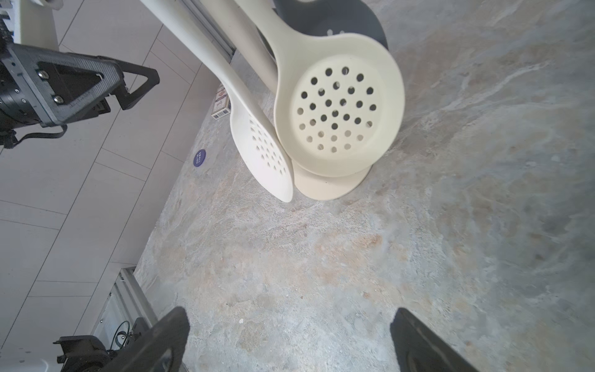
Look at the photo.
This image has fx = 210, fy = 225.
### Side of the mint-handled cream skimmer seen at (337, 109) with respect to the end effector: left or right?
right

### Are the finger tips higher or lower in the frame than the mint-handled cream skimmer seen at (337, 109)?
lower

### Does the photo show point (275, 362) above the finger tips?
no

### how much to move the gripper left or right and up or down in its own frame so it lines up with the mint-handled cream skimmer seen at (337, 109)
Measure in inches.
right 1.7 and up 2.8

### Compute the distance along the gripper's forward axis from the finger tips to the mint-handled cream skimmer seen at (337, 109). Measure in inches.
5.3

